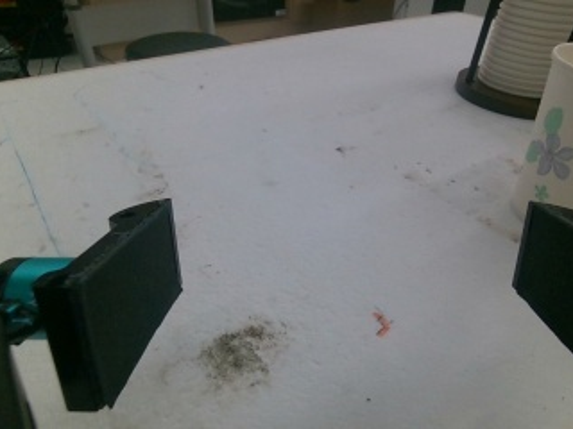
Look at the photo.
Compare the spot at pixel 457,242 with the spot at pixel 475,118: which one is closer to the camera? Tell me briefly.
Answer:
The spot at pixel 457,242.
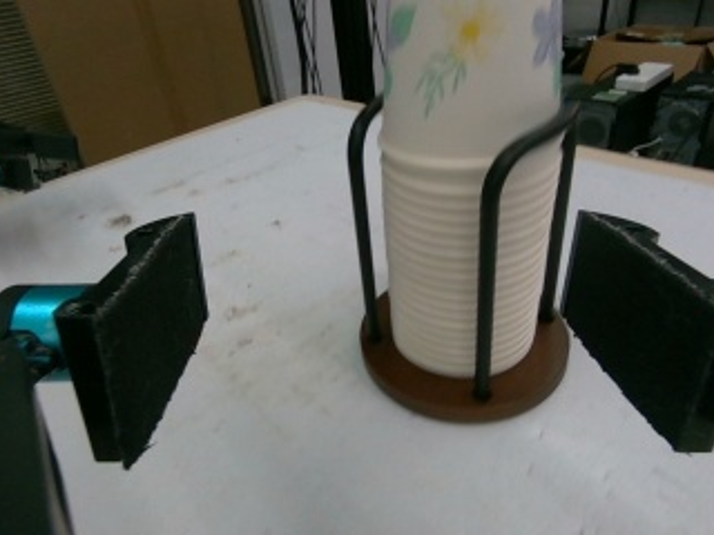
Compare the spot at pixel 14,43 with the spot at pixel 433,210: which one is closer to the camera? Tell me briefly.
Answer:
The spot at pixel 433,210.
